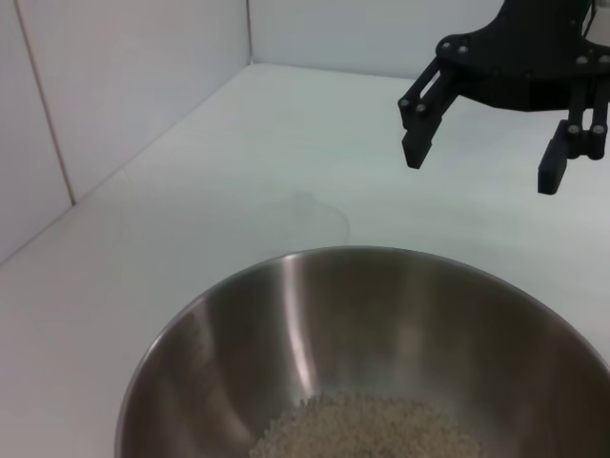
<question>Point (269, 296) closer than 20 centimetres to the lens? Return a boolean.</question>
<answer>false</answer>
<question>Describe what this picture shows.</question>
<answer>A shiny metal bowl holding small pale grains sits on a white surface, with a black two-fingered gripper above it at the upper right.</answer>
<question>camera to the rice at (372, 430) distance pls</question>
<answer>34.0 centimetres</answer>
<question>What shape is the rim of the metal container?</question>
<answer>Round.</answer>
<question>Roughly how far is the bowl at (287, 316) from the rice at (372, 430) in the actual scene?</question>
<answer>8.2 centimetres</answer>
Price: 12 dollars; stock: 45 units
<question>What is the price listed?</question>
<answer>The listed price is 12 dollars.</answer>
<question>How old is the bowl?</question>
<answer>Can't tell from the photo.</answer>
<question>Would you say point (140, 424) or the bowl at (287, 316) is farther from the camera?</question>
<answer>the bowl at (287, 316)</answer>
